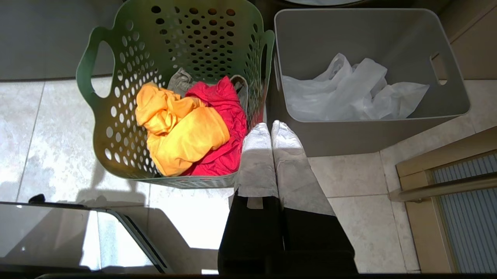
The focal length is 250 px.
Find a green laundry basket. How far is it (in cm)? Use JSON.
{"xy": [202, 36], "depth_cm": 59.2}
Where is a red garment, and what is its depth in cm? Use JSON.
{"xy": [219, 163], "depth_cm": 56.9}
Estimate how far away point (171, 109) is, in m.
0.553
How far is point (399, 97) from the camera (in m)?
0.558
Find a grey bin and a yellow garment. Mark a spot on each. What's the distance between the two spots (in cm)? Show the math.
Grey bin: at (396, 36), depth ≈ 60.4 cm
Yellow garment: at (185, 125), depth ≈ 54.9 cm
Offset in the image plane ≈ 53.9 cm
Depth offset = 60.4 - 54.9 = 5.5 cm
Straight-line distance = sqrt(offset in the image plane^2 + depth offset^2) = sqrt(53.9^2 + 5.5^2) = 54.2 cm
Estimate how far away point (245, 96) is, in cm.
63.1
